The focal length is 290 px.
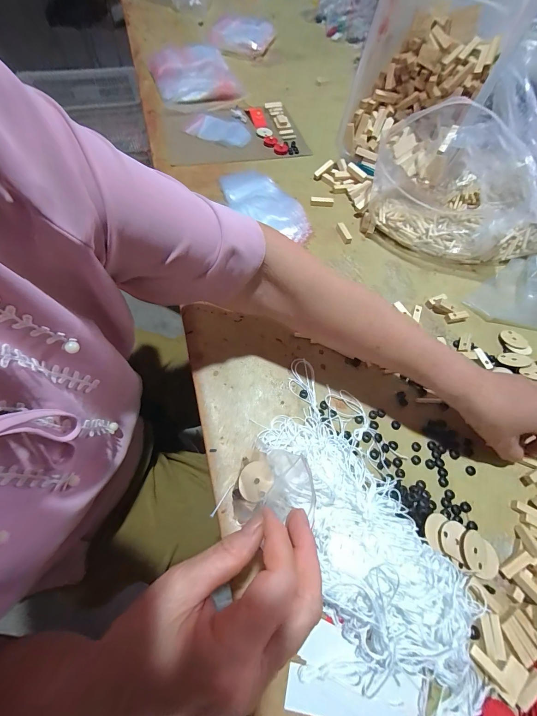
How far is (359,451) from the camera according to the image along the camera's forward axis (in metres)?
0.31

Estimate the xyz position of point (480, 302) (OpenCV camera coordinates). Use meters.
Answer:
(0.320, -0.083, 0.435)

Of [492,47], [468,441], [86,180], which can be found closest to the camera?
[86,180]

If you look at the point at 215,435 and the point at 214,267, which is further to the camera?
the point at 215,435

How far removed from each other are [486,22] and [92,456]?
927 mm

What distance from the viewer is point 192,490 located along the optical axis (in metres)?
0.42

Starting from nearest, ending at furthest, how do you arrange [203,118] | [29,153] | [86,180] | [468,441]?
[29,153]
[86,180]
[468,441]
[203,118]

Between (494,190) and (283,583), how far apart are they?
673 millimetres

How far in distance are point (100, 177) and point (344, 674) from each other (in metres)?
0.41

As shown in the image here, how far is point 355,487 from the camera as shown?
0.908 ft

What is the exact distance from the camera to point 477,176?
0.50 metres

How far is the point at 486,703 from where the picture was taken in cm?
23.0

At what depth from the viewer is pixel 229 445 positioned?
0.31m

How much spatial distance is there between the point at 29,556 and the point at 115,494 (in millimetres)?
175

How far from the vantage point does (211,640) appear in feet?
0.43

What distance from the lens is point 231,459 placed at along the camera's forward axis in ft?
1.01

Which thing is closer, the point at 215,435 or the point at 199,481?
the point at 215,435

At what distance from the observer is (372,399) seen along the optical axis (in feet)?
1.19

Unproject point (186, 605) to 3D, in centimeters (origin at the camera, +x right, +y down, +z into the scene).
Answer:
(-4.3, 13.0, 15.1)

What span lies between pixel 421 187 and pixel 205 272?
0.45 metres

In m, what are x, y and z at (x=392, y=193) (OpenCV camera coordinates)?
(0.215, -0.286, 0.501)

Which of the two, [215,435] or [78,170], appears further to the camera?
[215,435]

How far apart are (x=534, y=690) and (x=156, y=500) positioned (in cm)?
42.1
